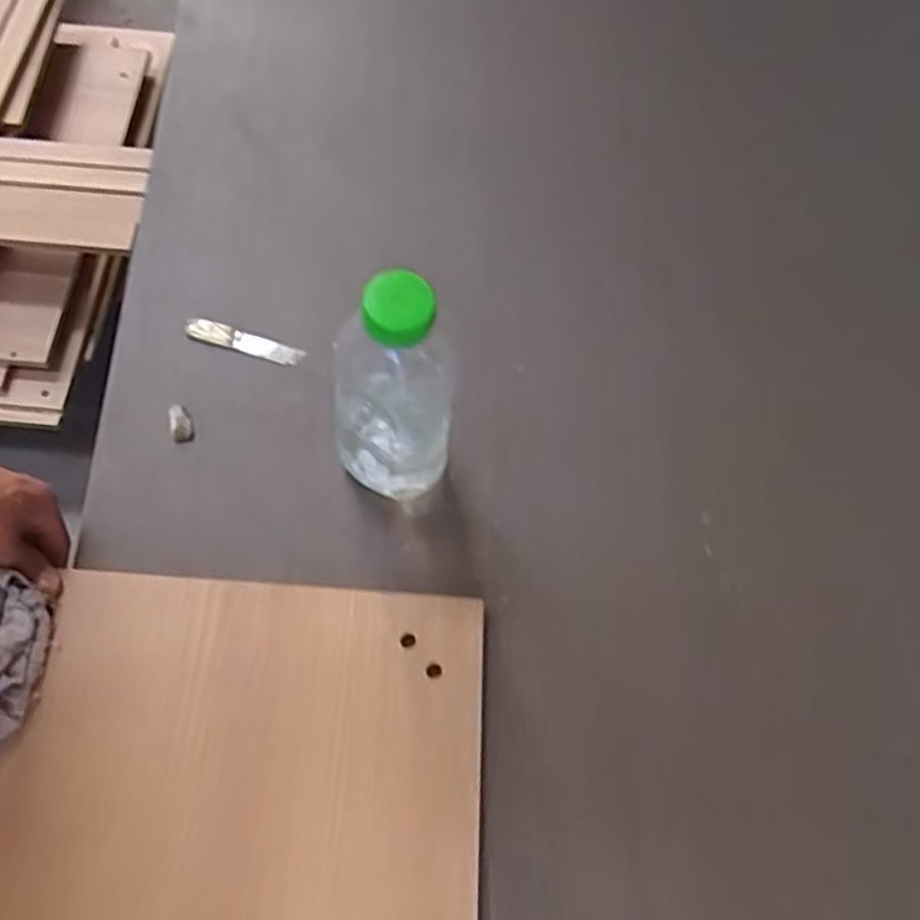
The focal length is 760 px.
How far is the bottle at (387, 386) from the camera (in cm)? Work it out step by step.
Edge pixels: (397, 268), (397, 502)
Physical size parallel to the image plane ≈ 15.7 cm
Size in the image = 502 − 268 = 234 px
Depth = focal length × physical size ÷ size in the image = 760 × 15.7 ÷ 234 = 51.0 cm
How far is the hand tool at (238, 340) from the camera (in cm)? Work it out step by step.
Edge pixels: (185, 326), (305, 359)
Physical size parallel to the image plane ≈ 10.5 cm
Size in the image = √((305 − 185)² + (359 − 326)²) = 124 px
Depth = focal length × physical size ÷ size in the image = 760 × 10.5 ÷ 124 = 64.4 cm
